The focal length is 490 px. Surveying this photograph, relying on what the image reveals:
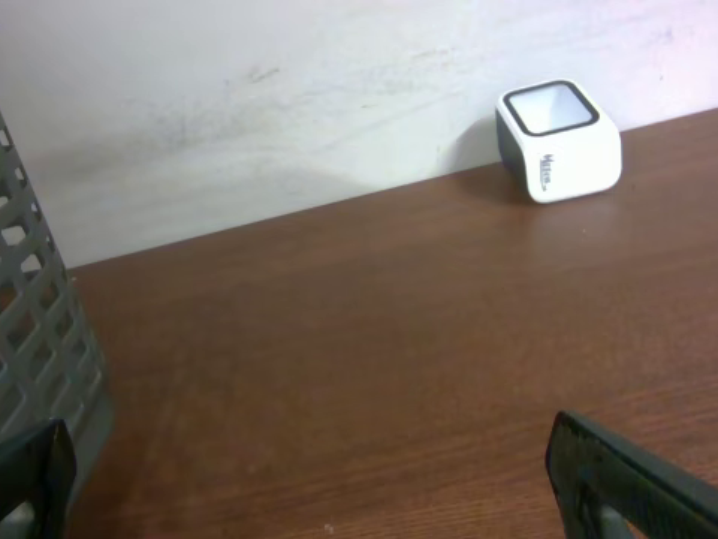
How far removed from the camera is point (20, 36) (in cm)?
50.8

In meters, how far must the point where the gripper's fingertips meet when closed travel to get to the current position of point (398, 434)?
0.222

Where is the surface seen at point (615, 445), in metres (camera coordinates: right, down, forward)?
(0.042, 0.029, 0.083)

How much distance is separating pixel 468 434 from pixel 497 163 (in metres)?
0.414

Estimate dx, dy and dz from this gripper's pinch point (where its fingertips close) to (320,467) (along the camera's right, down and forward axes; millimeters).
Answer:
(-14, 86, 198)

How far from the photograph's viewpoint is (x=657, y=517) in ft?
0.230

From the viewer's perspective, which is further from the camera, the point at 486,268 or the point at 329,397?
the point at 486,268

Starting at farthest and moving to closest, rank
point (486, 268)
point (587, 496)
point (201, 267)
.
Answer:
point (201, 267), point (486, 268), point (587, 496)

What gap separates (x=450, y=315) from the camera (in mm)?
392

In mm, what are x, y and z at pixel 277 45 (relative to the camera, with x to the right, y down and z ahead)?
(-93, -254, 544)

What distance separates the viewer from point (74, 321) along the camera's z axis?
314mm

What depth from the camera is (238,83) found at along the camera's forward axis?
0.558m

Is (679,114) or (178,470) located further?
(679,114)

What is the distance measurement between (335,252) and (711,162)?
1.265ft

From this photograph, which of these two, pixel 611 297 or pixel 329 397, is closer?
pixel 329 397

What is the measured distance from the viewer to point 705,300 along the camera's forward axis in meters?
0.353

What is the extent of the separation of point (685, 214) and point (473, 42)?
288 millimetres

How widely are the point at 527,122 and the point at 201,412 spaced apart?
1.391 feet

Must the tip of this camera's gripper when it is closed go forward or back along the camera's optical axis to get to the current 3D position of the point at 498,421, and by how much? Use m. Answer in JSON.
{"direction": "forward", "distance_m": 0.204}

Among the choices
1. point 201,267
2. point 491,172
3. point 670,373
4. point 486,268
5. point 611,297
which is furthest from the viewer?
point 491,172

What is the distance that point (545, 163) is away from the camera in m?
0.491

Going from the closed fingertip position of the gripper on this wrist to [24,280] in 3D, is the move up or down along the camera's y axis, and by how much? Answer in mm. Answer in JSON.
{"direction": "up", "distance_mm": 27}

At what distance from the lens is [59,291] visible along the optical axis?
0.302m

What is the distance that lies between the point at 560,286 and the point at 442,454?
180 millimetres

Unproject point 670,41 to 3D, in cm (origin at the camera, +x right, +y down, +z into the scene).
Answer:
(35.9, -26.4, 59.2)

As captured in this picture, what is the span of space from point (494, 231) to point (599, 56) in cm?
27.9

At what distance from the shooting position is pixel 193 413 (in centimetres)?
35.2
